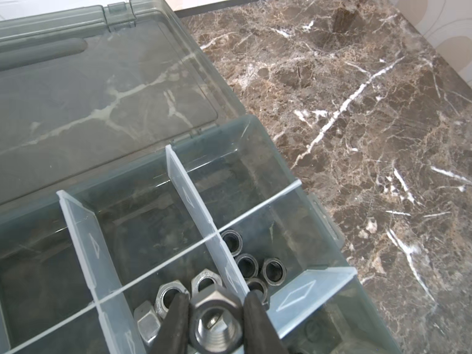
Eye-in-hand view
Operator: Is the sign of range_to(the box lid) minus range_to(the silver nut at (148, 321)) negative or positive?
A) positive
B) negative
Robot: A)
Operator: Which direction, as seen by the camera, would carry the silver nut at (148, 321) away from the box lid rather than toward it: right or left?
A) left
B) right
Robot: B)
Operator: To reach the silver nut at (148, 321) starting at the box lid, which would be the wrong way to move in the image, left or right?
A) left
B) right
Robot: A)
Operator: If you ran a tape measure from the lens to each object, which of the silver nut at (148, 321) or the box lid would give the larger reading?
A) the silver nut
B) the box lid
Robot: B)
